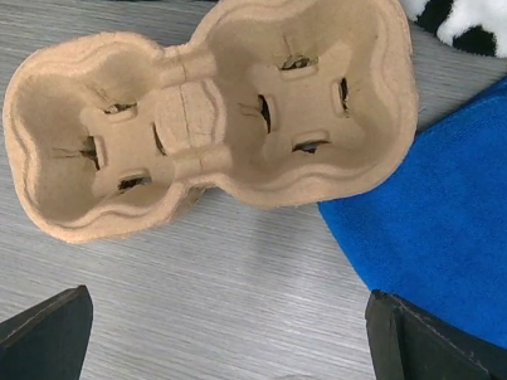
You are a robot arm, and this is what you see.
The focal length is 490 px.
How far is the cardboard cup holder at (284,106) displaced sideways from the gripper fingers? Use a full sentence. Answer: Taken left-right from the claw, the cardboard cup holder is located 2.8 cm to the right.
How far away along the pointing direction is the cardboard cup holder from the gripper fingertips? Use a full sentence. Answer: Measured along the approach axis, the fingertips are short of the cardboard cup holder by 15.3 cm.
